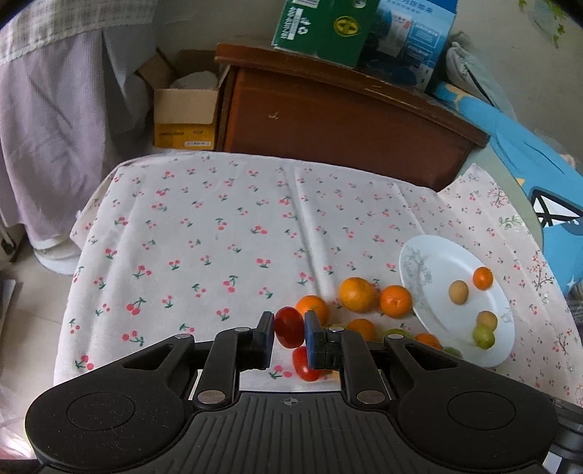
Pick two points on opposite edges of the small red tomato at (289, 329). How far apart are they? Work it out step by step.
Real size ~ 2.4 cm
Edges: (289, 306), (289, 348)
Apparent size = 348 - 306 = 42 px
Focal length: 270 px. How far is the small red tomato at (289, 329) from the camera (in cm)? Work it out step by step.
Depth = focal length * real size / apparent size = 270 * 2.4 / 42 = 15.4 cm
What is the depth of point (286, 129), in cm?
38.1
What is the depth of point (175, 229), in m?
0.267
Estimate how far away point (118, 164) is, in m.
0.430
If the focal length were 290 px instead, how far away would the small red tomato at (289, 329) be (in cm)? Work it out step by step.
Depth = focal length * real size / apparent size = 290 * 2.4 / 42 = 16.6 cm
